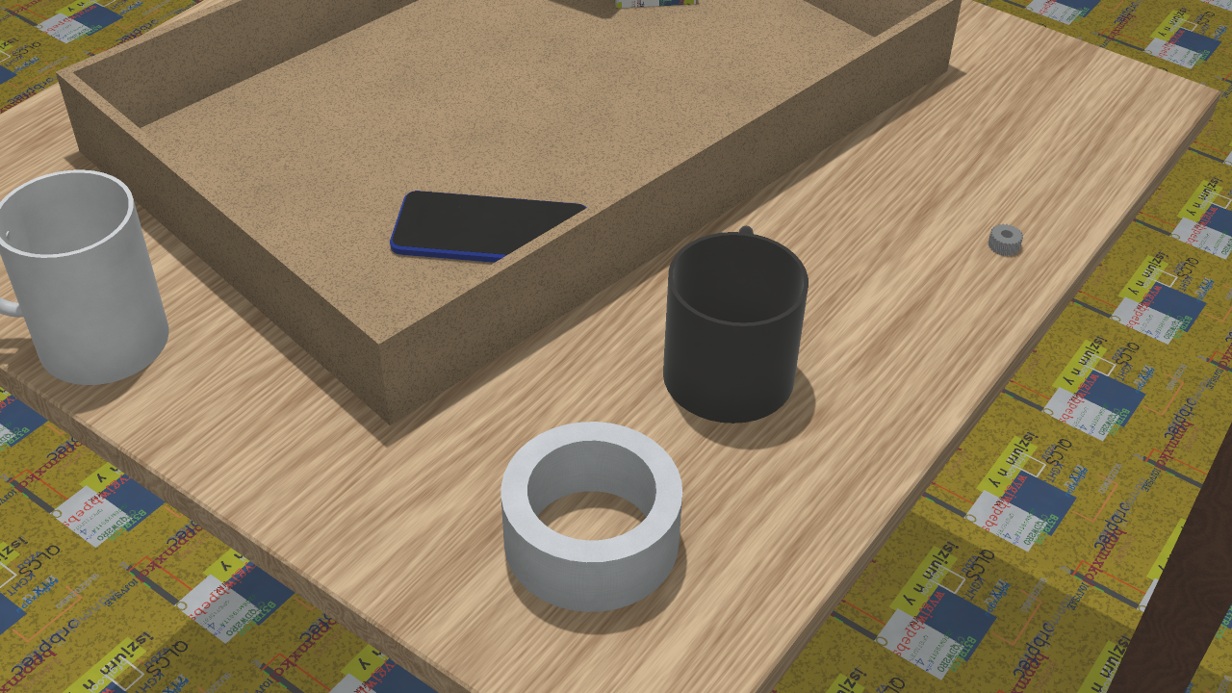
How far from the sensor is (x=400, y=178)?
3.731 ft

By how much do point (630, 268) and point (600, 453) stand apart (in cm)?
21.0

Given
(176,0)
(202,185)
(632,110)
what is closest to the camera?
(202,185)

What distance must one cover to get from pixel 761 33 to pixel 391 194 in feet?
1.25

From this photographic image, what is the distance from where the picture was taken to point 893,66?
1.19m

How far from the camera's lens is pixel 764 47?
1.27 m

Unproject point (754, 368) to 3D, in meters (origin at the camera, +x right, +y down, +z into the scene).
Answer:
(0.088, 0.014, 0.930)

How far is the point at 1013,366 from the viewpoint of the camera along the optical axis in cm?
102.5

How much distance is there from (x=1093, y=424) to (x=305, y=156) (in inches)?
54.43

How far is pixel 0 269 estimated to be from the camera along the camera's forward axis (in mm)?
1061

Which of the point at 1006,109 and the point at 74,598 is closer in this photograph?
the point at 1006,109

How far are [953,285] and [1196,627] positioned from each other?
0.65 meters

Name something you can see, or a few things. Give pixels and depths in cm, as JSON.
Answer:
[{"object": "phone", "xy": [473, 224], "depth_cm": 108.7}]

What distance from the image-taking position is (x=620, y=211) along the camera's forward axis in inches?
40.03

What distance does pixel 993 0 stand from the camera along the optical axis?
295.2 cm

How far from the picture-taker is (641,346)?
101.4 centimetres

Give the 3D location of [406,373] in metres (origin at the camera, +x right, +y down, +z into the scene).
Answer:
(-0.135, 0.018, 0.942)
